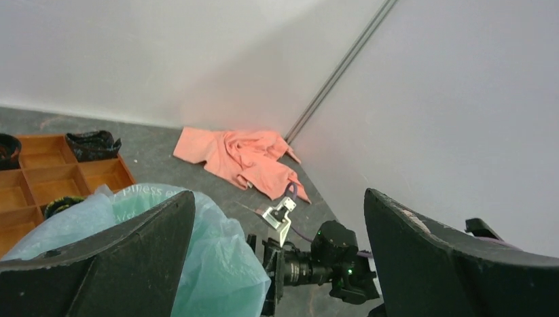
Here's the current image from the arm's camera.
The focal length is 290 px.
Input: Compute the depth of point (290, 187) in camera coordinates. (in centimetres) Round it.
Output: 101 cm.
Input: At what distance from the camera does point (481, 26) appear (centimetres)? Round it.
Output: 79 cm.
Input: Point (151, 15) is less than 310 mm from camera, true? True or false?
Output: False.
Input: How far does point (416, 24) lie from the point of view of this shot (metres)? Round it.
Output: 0.92 m.
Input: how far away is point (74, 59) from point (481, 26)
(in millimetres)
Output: 1039 mm.
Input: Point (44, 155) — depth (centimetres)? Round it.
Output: 60 cm.
